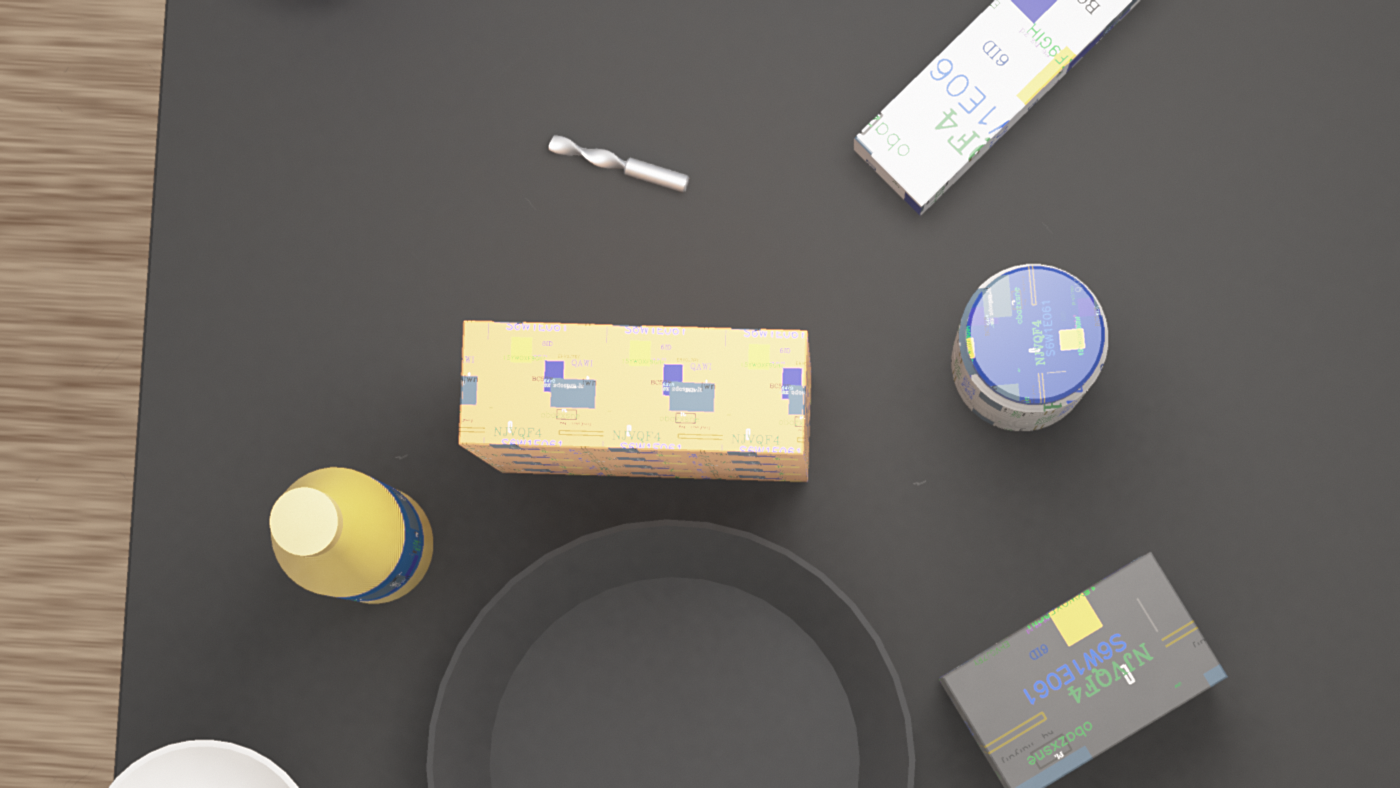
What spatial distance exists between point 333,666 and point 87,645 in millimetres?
732

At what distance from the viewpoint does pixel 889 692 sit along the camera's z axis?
5.595ft

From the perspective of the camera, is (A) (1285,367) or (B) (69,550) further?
(B) (69,550)

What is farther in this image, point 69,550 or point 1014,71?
point 69,550

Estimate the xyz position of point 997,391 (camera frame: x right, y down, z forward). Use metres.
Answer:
(0.138, -0.001, 1.614)

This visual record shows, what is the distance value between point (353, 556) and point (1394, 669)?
530mm

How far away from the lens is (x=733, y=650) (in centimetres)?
174.5

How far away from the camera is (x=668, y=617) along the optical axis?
5.735 ft

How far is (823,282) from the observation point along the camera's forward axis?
1764 mm

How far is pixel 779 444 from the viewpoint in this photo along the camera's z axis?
5.114ft

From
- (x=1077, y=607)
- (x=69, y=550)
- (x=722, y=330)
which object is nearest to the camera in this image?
(x=722, y=330)

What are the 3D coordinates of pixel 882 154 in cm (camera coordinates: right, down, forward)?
(9.1, -11.9, 173.0)

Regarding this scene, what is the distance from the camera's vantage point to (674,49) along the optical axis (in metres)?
1.777

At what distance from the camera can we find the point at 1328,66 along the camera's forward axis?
1763 mm

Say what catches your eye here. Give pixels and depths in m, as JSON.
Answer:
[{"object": "bottle", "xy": [351, 536], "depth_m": 1.575}, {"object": "box", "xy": [1083, 676], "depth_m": 1.661}]

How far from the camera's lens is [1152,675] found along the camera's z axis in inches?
65.35

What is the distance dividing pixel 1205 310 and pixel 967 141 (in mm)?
150

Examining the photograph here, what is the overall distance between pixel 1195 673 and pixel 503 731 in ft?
1.145
